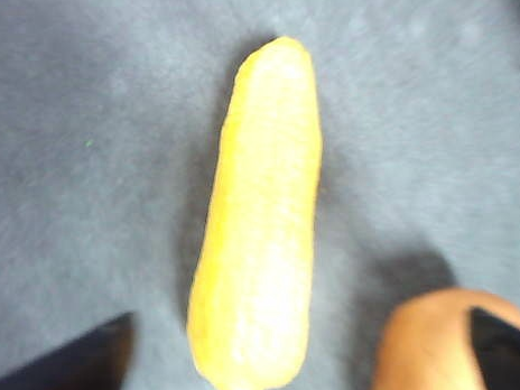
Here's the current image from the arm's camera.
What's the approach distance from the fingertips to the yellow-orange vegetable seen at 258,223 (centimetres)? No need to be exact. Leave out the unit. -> 5
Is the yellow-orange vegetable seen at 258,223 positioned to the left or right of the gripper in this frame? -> left
